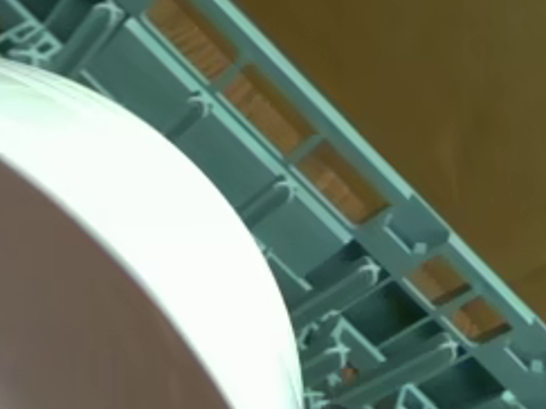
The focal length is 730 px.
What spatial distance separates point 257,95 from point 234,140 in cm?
2.6

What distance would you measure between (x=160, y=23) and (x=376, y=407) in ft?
0.758

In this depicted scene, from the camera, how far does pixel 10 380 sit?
150mm

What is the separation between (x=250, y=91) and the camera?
0.354 metres

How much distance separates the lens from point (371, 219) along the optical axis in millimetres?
368

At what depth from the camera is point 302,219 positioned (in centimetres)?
37.5

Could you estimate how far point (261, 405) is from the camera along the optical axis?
76 mm

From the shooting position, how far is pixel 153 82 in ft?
1.187

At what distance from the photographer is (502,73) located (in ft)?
1.411

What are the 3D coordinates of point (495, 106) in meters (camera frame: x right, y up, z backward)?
(0.137, 0.060, -0.442)

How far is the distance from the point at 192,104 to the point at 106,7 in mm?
77

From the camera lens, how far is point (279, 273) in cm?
39.2

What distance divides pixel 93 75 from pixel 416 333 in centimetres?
21.7

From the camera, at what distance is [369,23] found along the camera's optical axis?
1.458 feet

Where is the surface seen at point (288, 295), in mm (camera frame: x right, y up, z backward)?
(9, -48, -392)

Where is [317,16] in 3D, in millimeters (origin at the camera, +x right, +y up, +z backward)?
(28, 118, -454)
